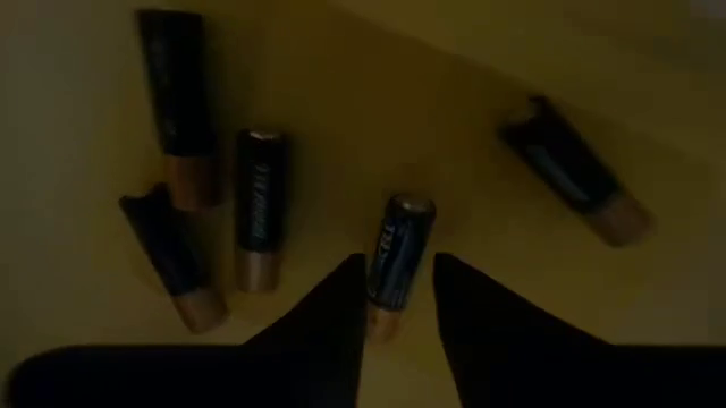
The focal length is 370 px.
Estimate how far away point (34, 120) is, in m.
0.099
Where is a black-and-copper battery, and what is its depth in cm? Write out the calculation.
Pixel: (395, 263)
Opposite edges: (373, 261), (414, 275)
Span in pixels = √((414 - 373)² + (275 - 261)²) = 43 px
Real span ≈ 1.3 cm
Distance from the camera = focal length · real span / span in pixels = 370 · 1.3 / 43 = 11.2 cm
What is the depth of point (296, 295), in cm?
12.1
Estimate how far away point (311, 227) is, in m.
0.111
